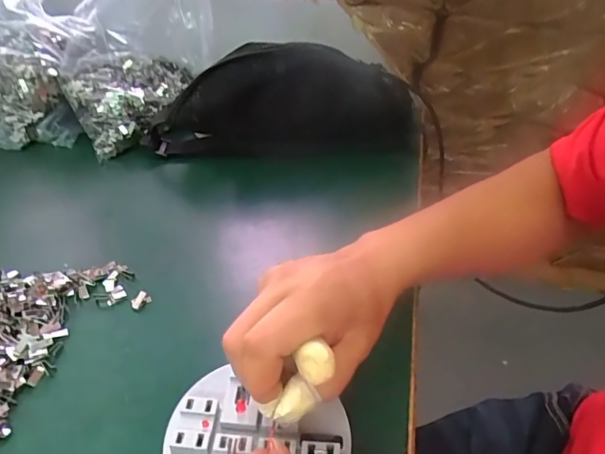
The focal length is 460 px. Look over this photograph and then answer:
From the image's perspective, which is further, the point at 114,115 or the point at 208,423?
the point at 114,115

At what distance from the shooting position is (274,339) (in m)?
0.229

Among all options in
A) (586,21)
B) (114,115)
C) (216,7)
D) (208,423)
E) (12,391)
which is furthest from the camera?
(586,21)

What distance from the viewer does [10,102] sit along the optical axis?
0.522m

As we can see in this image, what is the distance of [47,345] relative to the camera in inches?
12.52

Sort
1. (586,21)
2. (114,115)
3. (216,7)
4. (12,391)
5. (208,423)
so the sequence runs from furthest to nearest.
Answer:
(586,21) > (216,7) > (114,115) > (12,391) > (208,423)

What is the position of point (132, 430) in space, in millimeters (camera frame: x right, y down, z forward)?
(-102, 122, 275)

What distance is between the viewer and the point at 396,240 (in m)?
0.321

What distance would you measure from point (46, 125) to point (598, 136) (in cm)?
56.0

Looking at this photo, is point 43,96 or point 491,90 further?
point 491,90

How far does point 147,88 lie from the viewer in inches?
21.93

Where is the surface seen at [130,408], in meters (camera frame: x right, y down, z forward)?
(-0.107, 0.113, 0.286)

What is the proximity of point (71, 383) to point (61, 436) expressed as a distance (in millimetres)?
37

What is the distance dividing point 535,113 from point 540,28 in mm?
223

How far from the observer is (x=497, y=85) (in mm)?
1216

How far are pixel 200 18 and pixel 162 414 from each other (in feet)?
1.748

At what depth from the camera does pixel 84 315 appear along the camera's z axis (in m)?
0.345

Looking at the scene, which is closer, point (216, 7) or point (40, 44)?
point (40, 44)

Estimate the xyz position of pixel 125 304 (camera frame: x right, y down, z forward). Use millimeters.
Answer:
(-136, 60, 353)

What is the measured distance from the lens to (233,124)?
49.8 centimetres

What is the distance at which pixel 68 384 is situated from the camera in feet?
0.985

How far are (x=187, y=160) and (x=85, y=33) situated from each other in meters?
0.228

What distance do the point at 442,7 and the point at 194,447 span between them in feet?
3.942
